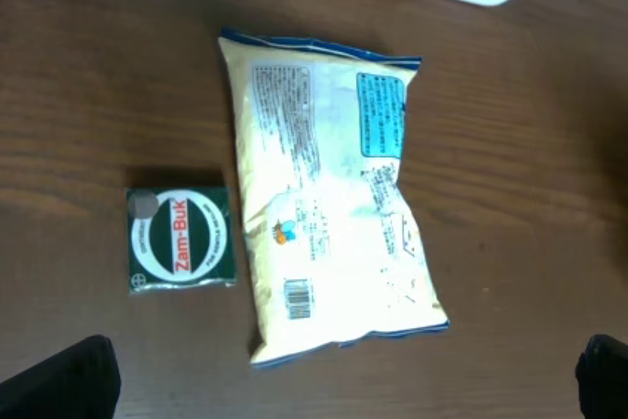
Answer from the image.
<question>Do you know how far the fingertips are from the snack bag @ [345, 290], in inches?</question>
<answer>about 8in</answer>
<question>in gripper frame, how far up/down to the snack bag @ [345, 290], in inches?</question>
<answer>5in down</answer>
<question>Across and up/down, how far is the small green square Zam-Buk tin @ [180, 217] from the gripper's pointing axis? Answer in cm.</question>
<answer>10cm to the left and 7cm down</answer>
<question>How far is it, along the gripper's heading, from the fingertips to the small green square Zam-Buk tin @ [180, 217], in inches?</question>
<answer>about 7in</answer>
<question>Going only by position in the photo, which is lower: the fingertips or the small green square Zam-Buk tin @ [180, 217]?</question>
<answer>the fingertips</answer>
